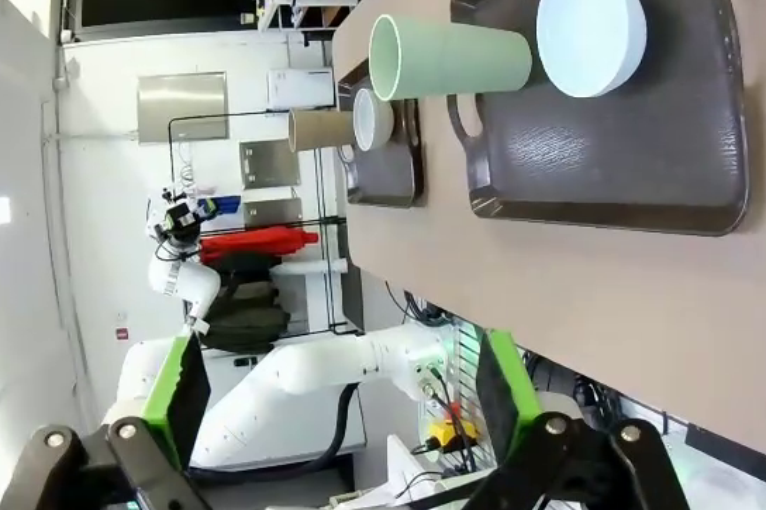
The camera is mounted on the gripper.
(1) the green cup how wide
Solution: 0.072 metres
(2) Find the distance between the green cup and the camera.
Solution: 0.470 metres
